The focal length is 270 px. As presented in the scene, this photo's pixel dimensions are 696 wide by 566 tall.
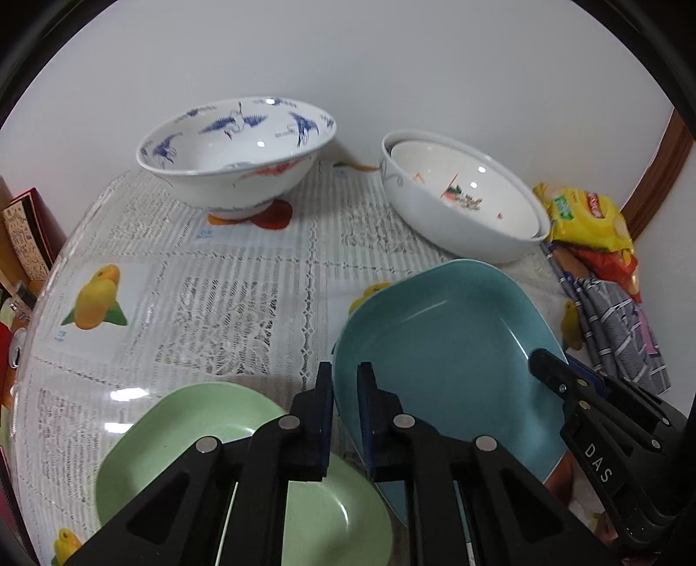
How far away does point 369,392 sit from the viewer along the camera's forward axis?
95mm

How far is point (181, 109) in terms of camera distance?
0.725ft

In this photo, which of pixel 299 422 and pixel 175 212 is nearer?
pixel 299 422

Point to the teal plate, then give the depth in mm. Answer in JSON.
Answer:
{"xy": [443, 348], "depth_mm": 153}

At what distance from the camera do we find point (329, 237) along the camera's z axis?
231mm

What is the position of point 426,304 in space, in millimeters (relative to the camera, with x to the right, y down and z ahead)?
(51, 1, 161)

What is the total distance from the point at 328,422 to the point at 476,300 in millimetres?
134

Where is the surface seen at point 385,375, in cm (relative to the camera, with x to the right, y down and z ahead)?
(2.3, 3.9, 14.1)

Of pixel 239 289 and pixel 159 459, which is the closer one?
pixel 159 459

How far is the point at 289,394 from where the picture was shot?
0.154m

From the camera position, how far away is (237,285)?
0.190m

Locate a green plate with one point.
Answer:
[195,435]

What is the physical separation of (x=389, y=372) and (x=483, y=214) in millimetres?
250

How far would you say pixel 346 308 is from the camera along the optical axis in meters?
0.193

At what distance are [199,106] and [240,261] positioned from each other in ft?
0.641

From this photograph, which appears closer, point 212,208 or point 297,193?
point 212,208

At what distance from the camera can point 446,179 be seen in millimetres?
297

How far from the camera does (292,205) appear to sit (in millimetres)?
251

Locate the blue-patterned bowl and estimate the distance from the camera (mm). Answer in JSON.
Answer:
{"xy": [235, 152], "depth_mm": 249}

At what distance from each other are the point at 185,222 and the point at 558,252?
0.470 m
